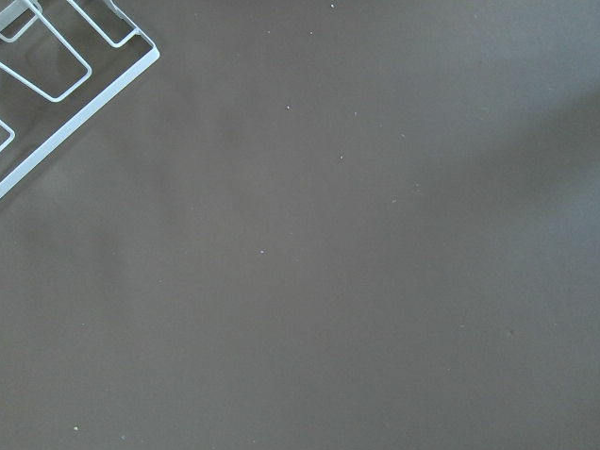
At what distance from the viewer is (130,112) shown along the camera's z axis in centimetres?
39.2

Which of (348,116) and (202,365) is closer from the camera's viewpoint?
(202,365)

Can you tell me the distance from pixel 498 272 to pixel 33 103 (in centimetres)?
43.2

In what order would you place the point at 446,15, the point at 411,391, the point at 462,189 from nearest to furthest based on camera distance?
the point at 411,391 < the point at 462,189 < the point at 446,15

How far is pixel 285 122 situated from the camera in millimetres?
391

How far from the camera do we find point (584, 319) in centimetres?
36.0

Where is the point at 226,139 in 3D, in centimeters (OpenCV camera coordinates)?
(-6.4, -7.6, 38.8)

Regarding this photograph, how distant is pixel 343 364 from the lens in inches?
13.89

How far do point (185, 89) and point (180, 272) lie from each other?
0.164m

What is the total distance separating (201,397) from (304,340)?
9.3cm

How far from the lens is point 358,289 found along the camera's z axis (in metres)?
0.364

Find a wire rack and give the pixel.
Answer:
[56, 84]

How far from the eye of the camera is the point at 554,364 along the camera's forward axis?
13.91 inches

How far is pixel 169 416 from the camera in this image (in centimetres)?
34.6

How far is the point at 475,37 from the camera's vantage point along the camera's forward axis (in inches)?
16.01

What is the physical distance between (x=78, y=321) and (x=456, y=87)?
0.383 m

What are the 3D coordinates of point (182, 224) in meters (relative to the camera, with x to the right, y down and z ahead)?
(-0.100, -0.001, 0.374)

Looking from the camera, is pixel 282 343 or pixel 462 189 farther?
pixel 462 189
